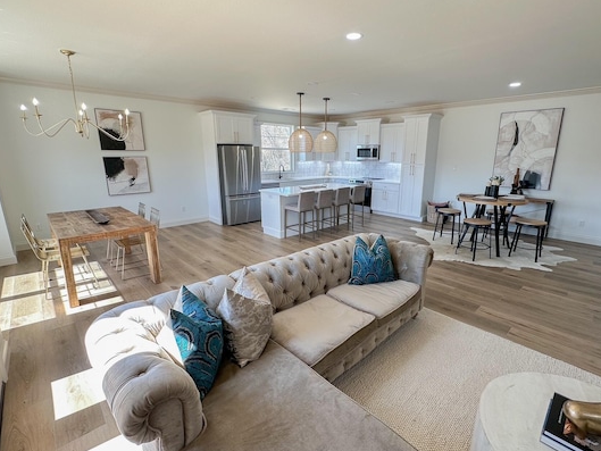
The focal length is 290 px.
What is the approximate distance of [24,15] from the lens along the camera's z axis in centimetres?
245

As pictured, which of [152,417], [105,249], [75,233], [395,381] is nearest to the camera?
[152,417]

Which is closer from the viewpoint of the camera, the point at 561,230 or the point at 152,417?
the point at 152,417

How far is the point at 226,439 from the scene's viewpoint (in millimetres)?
1159

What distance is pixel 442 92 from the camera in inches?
200

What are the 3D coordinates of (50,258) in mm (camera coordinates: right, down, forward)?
(-2822, 370, 3521)

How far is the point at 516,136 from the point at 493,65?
2684 millimetres

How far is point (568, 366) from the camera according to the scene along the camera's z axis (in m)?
2.12

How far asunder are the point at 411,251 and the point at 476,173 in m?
4.63

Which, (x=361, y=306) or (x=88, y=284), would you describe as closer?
(x=361, y=306)

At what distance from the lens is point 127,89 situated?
5.18m

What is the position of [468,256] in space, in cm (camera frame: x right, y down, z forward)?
(263, 47, 444)

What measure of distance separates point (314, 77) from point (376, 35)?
5.48 ft

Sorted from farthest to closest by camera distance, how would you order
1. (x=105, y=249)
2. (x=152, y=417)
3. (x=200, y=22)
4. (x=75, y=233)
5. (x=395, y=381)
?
1. (x=105, y=249)
2. (x=75, y=233)
3. (x=200, y=22)
4. (x=395, y=381)
5. (x=152, y=417)

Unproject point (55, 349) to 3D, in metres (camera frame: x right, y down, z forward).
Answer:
(-1.99, 1.01, 2.54)

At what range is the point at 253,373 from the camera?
1.51 m

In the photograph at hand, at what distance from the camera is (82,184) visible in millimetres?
5328

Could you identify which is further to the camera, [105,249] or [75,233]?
[105,249]

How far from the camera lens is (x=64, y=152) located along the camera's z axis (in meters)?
5.09

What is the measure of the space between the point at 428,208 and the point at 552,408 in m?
5.90

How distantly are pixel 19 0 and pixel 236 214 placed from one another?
4569mm

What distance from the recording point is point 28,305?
325 centimetres

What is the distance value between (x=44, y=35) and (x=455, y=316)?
186 inches
